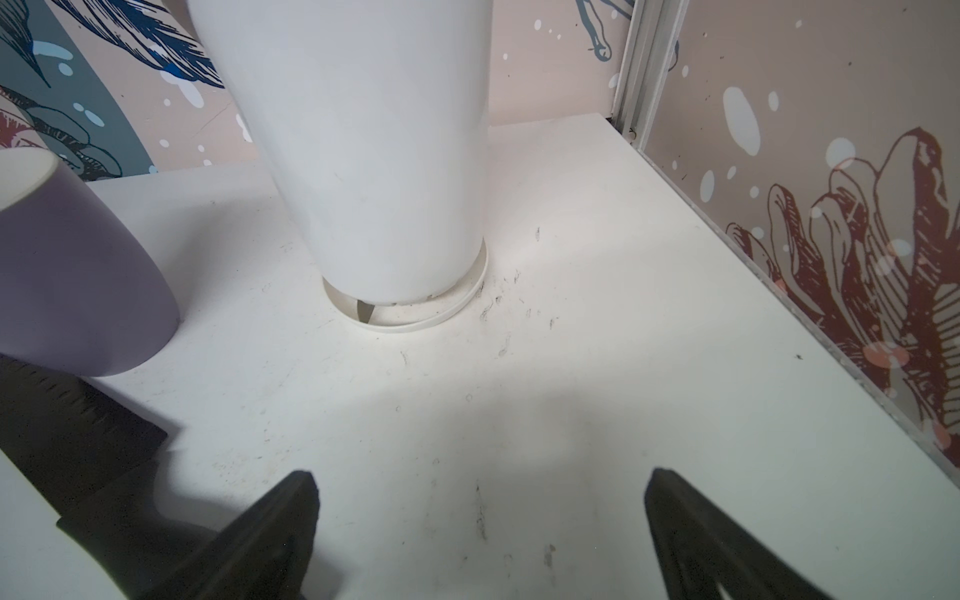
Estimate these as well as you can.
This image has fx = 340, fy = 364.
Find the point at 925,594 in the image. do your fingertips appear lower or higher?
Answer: higher
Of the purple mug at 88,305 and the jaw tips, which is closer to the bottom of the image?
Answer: the jaw tips
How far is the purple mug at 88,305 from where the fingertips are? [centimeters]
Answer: about 22.5 centimeters
